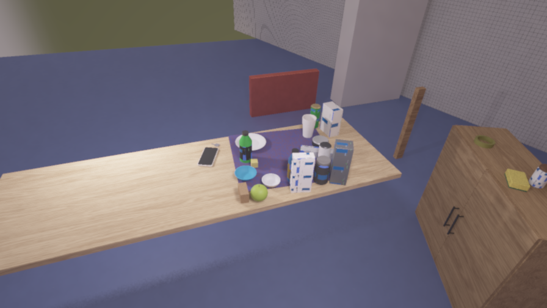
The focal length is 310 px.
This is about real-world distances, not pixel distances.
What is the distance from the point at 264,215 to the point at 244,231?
19.8cm

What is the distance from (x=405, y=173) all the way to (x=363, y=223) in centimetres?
75.6

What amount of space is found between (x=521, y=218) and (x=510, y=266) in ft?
0.709

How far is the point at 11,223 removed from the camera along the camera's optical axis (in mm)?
1130

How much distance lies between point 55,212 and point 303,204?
1577 millimetres

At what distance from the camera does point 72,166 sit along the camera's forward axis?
4.606ft

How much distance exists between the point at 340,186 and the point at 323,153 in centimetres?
16.2

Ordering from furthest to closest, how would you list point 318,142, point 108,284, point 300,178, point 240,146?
point 108,284 > point 318,142 > point 240,146 > point 300,178

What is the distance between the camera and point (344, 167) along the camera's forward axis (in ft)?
4.261

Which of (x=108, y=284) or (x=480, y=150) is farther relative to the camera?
(x=108, y=284)

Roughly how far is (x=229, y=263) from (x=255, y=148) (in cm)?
81.6

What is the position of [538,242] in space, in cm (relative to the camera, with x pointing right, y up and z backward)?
(102.9, -34.5, -119.2)

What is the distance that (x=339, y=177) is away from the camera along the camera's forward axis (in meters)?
1.333

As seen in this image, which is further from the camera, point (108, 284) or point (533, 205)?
point (108, 284)

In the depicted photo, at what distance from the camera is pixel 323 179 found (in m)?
1.325

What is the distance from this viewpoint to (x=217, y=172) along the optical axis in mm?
1401

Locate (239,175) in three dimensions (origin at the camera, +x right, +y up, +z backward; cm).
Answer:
(-15.5, -9.7, -137.7)

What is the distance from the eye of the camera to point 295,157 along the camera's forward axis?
1205 millimetres

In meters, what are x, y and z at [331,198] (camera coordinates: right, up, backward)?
(0.449, -0.350, -2.394)

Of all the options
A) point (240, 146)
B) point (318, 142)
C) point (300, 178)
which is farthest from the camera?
point (318, 142)

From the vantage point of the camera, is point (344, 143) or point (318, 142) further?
point (318, 142)

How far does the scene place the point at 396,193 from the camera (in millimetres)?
2468

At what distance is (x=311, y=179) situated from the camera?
50.20 inches
